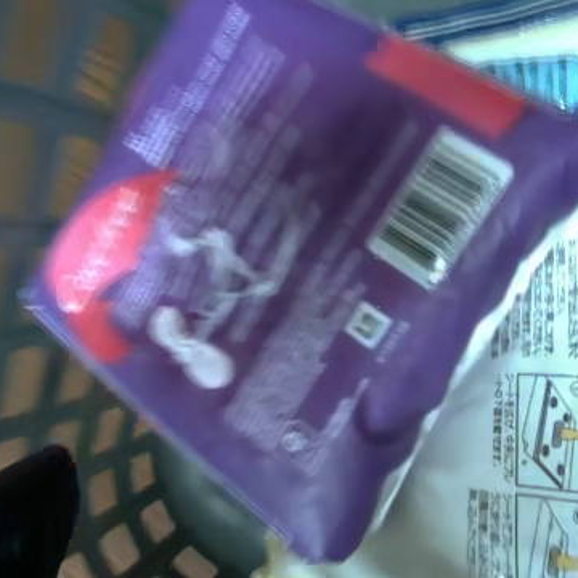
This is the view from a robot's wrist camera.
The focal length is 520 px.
Is the purple packet near 294,273 at a distance of less than 25 mm from the tips of the gripper fingers? Return JSON.
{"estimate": false}
